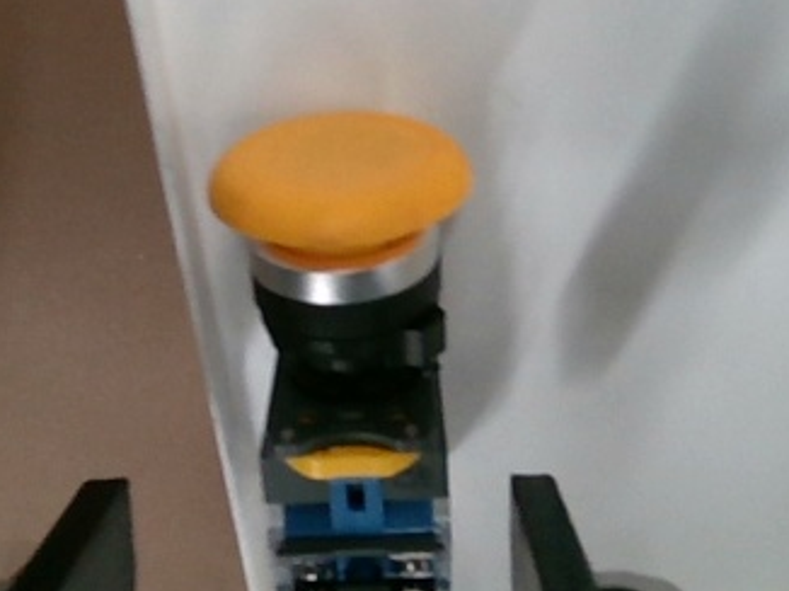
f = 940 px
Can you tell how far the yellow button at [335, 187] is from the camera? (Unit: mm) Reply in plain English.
Looking through the camera, the yellow button at [335, 187] is about 145 millimetres away.
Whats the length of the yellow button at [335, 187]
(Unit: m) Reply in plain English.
The physical length of the yellow button at [335, 187] comes to roughly 0.042 metres.
